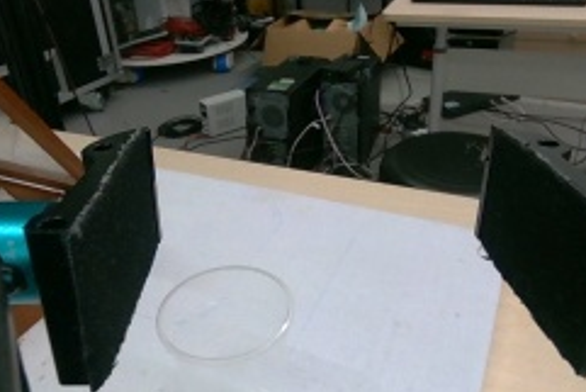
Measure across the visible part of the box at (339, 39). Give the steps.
Actual size ≈ 70.5 cm
Endpoints: (265, 41), (399, 38)
Size in pixels = √((399 − 265)² + (41 − 38)²) = 134 px
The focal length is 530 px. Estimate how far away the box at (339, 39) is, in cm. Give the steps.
Depth = focal length × actual size / size in pixels = 530 × 70.5 / 134 = 278.8 cm
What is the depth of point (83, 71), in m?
2.67
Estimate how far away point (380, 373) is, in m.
0.34
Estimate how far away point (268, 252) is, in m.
0.46
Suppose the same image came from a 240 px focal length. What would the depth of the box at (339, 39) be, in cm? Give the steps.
Depth = focal length × actual size / size in pixels = 240 × 70.5 / 134 = 126.3 cm
